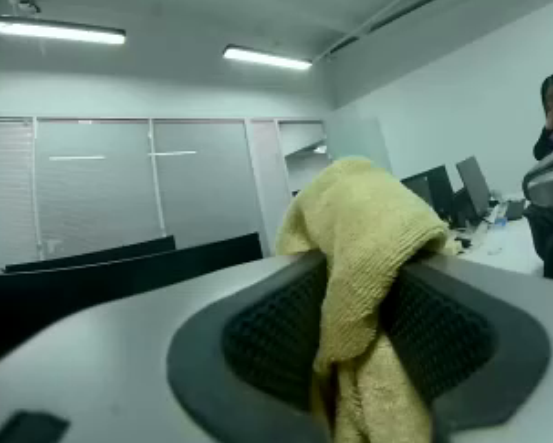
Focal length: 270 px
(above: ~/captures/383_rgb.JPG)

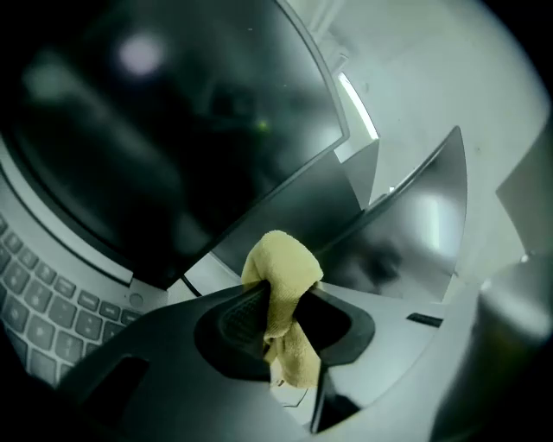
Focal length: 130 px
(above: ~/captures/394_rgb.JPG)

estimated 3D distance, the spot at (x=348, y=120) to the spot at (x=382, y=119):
77 cm
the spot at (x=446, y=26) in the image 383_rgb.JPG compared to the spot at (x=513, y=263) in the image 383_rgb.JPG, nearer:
the spot at (x=513, y=263) in the image 383_rgb.JPG
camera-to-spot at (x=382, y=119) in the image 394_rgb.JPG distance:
189 cm
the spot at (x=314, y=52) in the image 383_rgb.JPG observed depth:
400 cm
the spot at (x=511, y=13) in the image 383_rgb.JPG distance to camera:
179 cm
